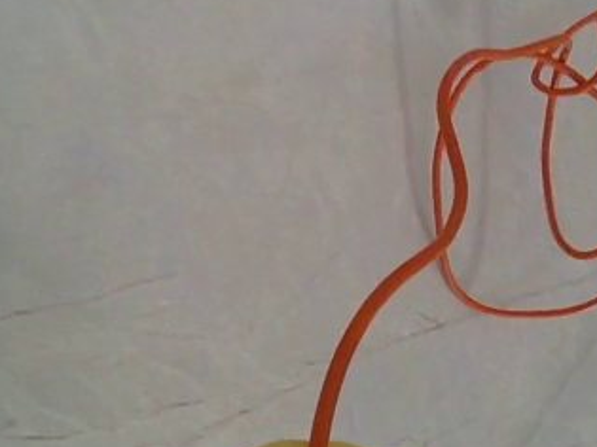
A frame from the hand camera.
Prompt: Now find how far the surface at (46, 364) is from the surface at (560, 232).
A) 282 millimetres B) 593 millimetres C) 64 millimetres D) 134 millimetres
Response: D) 134 millimetres

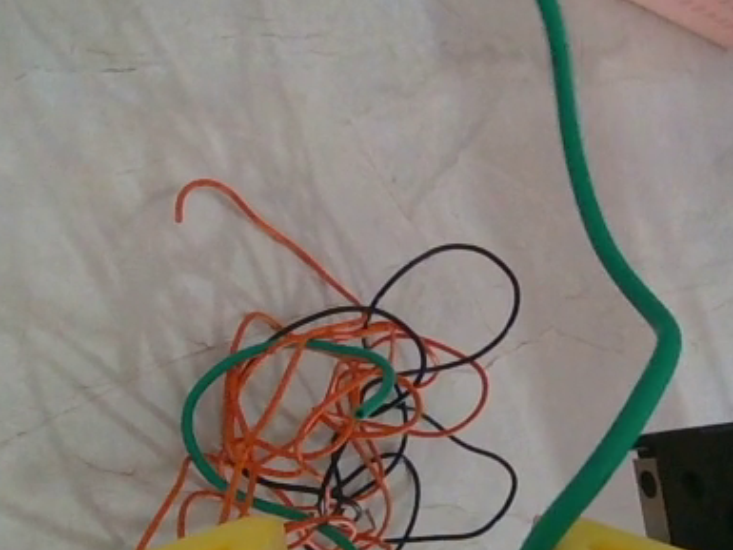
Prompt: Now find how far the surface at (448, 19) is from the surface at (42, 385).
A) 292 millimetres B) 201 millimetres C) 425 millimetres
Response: B) 201 millimetres

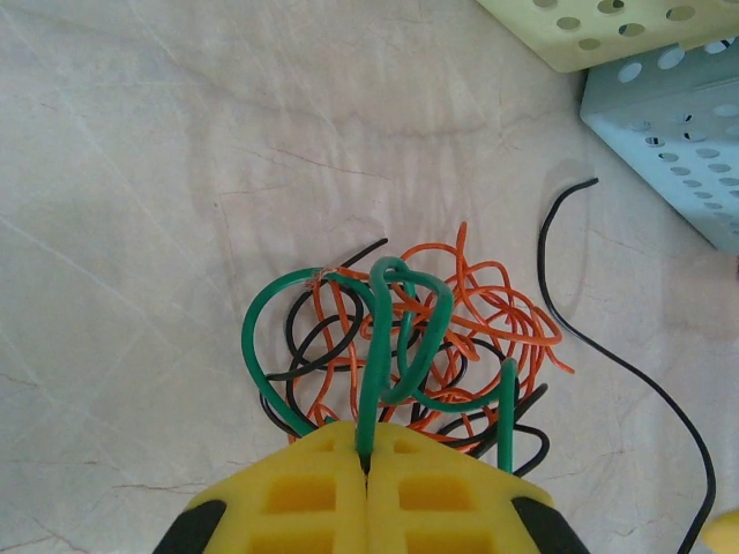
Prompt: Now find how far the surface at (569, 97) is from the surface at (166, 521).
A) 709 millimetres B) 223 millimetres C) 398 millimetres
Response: B) 223 millimetres

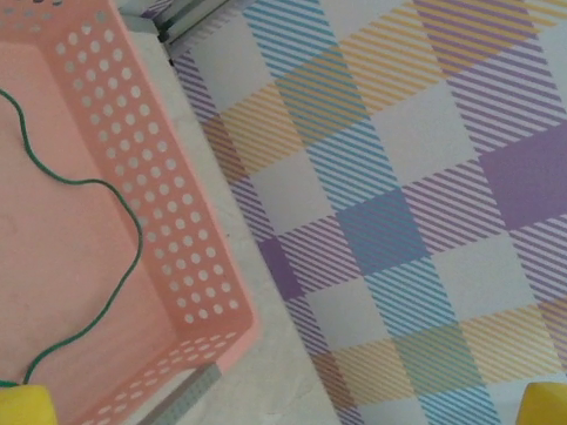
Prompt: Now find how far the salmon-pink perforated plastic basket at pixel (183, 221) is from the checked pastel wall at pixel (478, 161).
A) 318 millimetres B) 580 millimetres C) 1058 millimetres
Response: A) 318 millimetres

